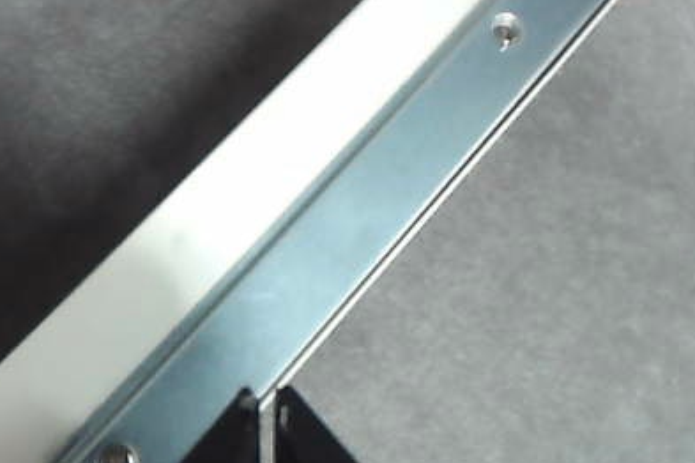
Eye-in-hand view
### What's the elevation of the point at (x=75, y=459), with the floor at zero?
roughly 43 mm

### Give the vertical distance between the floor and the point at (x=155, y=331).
roughly 41 mm

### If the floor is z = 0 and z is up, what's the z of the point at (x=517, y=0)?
roughly 43 mm

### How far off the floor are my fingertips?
roughly 72 mm

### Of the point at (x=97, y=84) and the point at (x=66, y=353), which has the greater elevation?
the point at (x=66, y=353)

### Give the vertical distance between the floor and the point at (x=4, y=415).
roughly 41 mm

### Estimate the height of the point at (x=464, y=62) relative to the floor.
roughly 43 mm

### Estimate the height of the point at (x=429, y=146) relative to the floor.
roughly 43 mm

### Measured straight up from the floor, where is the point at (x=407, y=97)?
roughly 41 mm

